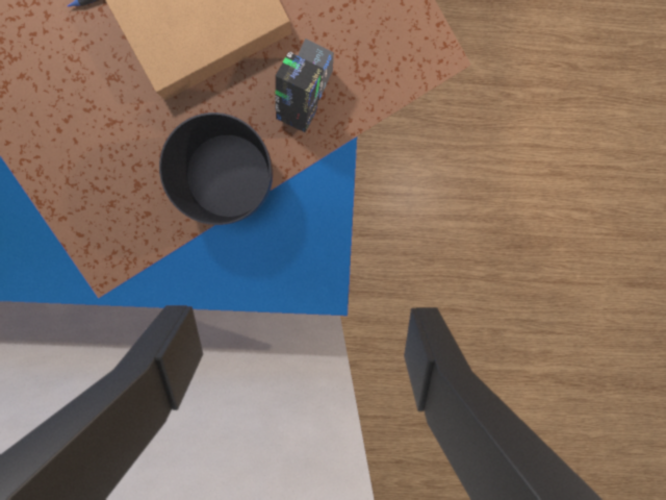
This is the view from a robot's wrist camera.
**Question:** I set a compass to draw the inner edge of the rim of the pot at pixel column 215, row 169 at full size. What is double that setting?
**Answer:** 14 cm.

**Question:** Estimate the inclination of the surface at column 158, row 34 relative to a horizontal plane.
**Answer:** 0°.

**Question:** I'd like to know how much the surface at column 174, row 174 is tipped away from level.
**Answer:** 80°.

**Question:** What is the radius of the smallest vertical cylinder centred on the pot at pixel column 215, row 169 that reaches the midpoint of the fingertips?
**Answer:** 17 cm.

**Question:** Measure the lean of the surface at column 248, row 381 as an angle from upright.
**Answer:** 0°.

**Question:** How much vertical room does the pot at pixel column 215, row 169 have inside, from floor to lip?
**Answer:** 6 cm.

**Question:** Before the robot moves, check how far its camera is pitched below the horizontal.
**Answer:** 86°.

